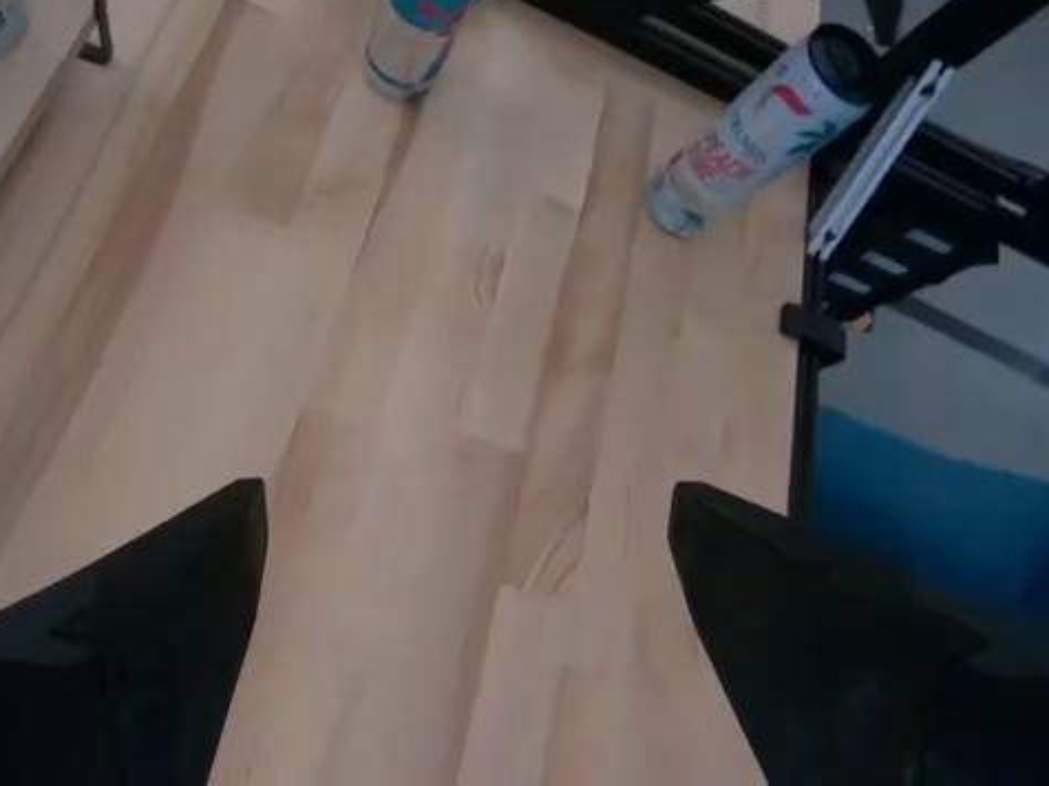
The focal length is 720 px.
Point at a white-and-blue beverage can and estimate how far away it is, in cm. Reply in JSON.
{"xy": [427, 34], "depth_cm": 43.0}
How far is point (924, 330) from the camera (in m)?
1.927
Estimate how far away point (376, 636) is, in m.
0.384
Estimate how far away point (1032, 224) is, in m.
0.643
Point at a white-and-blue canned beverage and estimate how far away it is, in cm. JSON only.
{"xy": [804, 100], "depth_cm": 41.3}
